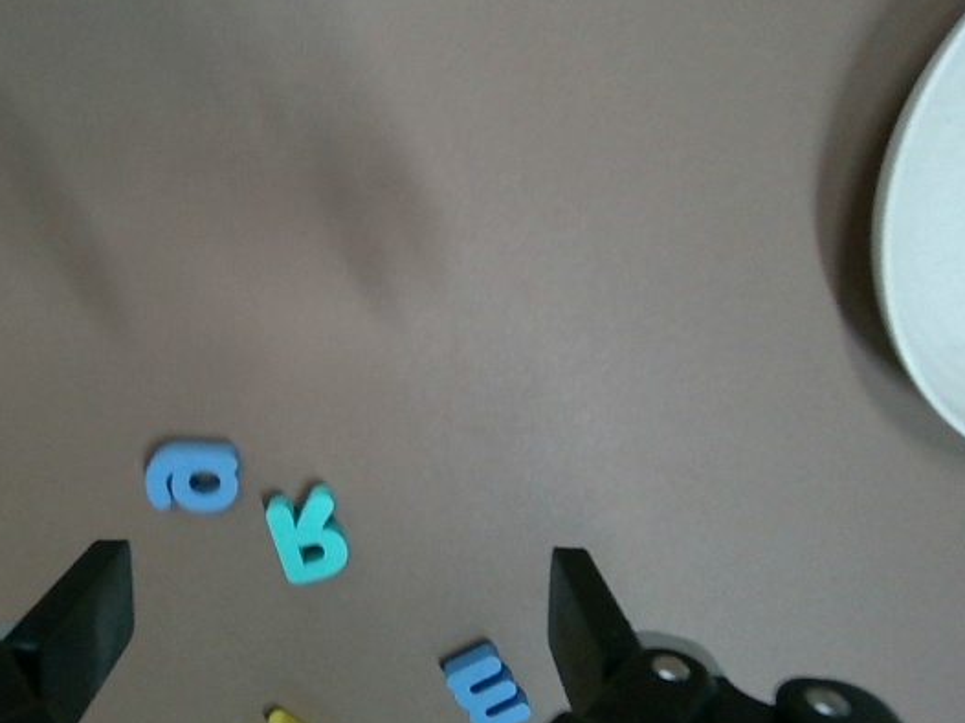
> Does the rounded blue lowercase letter near (x=191, y=476) lie closer than 5 cm to the tips of the claw? Return a boolean.
False
> how far sideways is the cream plate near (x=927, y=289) from the tool tip
Right 20.0 cm
> How far apart sideways are the gripper tips and the blue m-like letter near (x=487, y=687), and in what direction?
Right 5.1 cm
> my fingertips and the teal letter near (x=307, y=534): how far apart?
10.5 cm
> Tool tip moves 12 cm along its heading. Still short of the cream plate afterwards? Return a boolean.
False
> What distance along the pointing axis separates the jaws from the blue m-like letter near (x=487, y=687)?
11.6 cm
> In the wrist camera, up or down from the end effector centerline, how far is the cream plate?
Up 6.3 cm
> For alignment with the blue m-like letter near (x=487, y=687), how much vertical motion in the tool frame does the gripper need?
Down 10.1 cm
